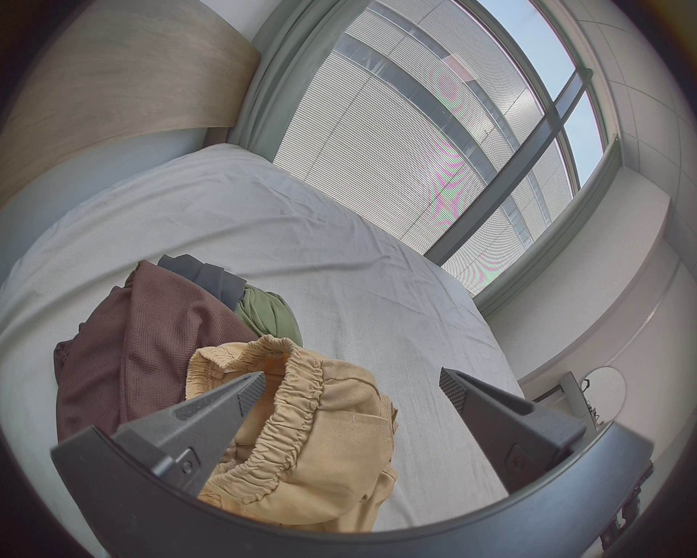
The estimated depth of point (x=246, y=164) from the camera is 65.6 cm.
Relative to the camera, point (x=294, y=441) sits at a depth of 8.4 cm.
From point (x=500, y=263) to point (x=387, y=115) it is 158.1 cm.
As the crow flies, point (x=325, y=298) to point (x=294, y=441) is 33.1 cm.
The distance between the lens and point (x=500, y=263) is 148.2 cm.
A string stretched from point (x=246, y=164) to point (x=261, y=215) would measure 40.3 cm.
The distance from the camera to point (x=317, y=134) is 87.2 cm.
From the lens, point (x=325, y=298) is about 41.1 cm away.
